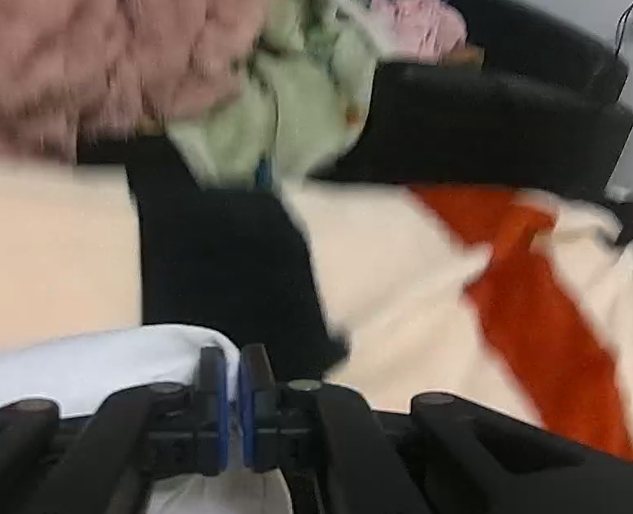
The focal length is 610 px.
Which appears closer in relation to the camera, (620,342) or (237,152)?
(620,342)

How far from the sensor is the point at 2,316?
21.9 centimetres

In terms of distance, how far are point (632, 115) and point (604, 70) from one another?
12.4cm

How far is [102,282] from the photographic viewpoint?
251 mm

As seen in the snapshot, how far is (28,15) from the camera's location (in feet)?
1.997

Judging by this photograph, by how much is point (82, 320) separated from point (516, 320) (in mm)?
238

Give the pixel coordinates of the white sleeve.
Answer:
(85, 362)

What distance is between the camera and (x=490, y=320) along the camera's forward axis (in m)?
0.337

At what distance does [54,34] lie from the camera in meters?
0.636

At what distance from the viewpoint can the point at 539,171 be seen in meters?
1.090

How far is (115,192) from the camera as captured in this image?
295 mm

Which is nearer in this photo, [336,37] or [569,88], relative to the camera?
[336,37]

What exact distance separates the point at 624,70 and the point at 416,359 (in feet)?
4.122

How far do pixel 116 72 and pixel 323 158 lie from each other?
1.087ft

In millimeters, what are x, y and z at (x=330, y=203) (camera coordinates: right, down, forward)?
(9, -32, 364)

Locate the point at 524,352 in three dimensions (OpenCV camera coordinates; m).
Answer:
(0.118, 0.054, 0.323)

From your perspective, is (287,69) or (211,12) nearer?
(211,12)

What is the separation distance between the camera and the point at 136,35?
74.6 centimetres
